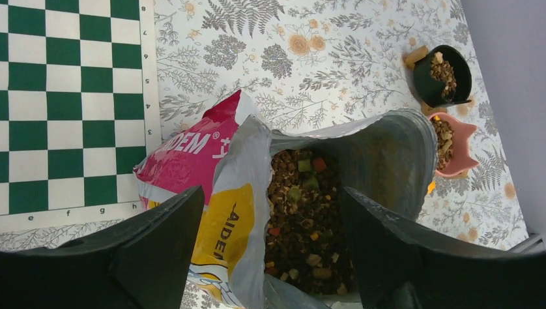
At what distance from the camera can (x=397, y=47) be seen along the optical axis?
598mm

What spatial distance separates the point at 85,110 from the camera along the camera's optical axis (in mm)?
366

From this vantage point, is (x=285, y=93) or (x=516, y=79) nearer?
(x=285, y=93)

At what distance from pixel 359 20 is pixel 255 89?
0.934 ft

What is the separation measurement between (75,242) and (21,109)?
1.231 feet

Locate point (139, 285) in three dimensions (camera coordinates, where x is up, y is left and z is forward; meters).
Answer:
(-0.038, 0.039, 0.080)

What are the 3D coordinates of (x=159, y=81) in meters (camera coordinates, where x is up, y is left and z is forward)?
(0.106, 0.164, 0.408)

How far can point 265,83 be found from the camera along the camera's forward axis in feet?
1.544

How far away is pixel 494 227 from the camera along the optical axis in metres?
0.631

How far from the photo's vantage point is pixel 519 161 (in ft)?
2.257

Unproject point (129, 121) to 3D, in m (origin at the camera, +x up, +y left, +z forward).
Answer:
(0.045, 0.197, 0.384)

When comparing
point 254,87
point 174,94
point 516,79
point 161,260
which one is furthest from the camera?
point 516,79

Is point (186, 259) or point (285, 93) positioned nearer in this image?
point (186, 259)

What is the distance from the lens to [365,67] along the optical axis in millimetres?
557

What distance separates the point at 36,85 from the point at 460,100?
2.386 ft

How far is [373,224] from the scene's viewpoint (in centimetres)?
10.1

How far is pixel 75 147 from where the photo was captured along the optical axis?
356 mm

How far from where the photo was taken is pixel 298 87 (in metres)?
0.493

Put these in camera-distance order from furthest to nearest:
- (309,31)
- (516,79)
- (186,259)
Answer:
(516,79) > (309,31) > (186,259)

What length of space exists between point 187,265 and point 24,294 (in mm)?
78

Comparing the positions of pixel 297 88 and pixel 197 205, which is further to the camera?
pixel 297 88

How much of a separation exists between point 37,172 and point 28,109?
78 mm

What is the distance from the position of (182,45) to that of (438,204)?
1.885 feet
